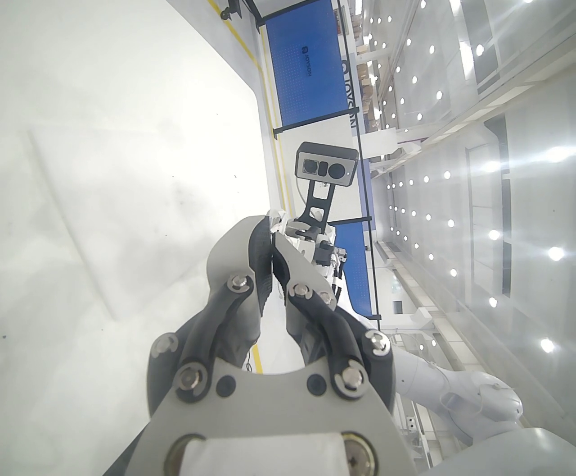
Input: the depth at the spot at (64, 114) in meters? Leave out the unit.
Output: 0.18
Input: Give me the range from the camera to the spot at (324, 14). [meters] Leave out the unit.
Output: 2.47
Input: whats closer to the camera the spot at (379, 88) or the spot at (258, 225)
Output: spot at (258, 225)
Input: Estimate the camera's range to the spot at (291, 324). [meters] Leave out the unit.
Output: 0.09
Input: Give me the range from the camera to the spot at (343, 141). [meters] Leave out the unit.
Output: 2.86
